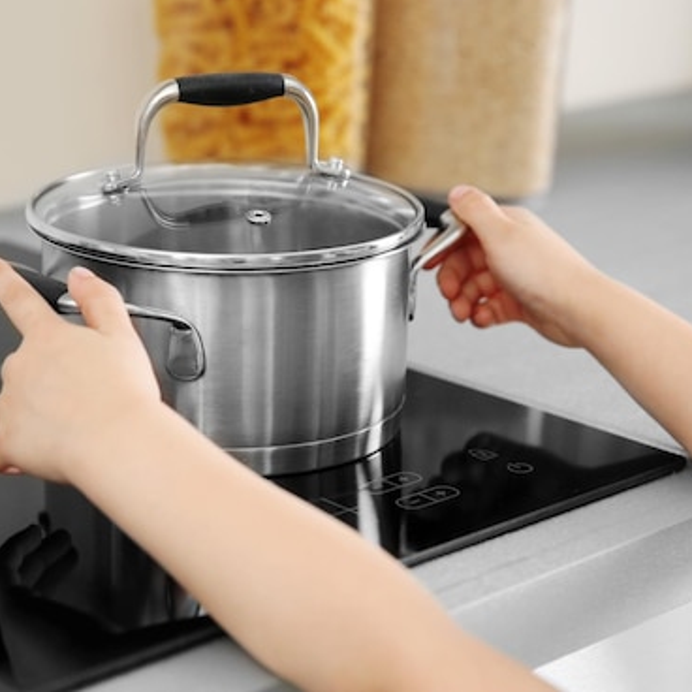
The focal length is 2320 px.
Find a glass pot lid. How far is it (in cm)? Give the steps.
Location: (226, 198)
Endpoints: (31, 202), (422, 205)
Span in the image = √((422 - 31)² + (205 - 202)²) = 391 px
Real span ≈ 19.9 cm
Depth = focal length × real span / span in the image = 2320 × 19.9 / 391 = 118.1 cm
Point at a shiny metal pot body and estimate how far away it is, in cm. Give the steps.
Location: (252, 284)
Endpoints: (125, 168), (395, 412)
Span in the image = √((395 - 125)² + (412 - 168)²) = 364 px
Real span ≈ 17.2 cm
Depth = focal length × real span / span in the image = 2320 × 17.2 / 364 = 109.6 cm
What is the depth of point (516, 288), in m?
1.20
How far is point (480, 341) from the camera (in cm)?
137.6
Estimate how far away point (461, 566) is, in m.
1.02
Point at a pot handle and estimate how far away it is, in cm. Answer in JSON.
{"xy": [61, 301], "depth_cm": 104.8}
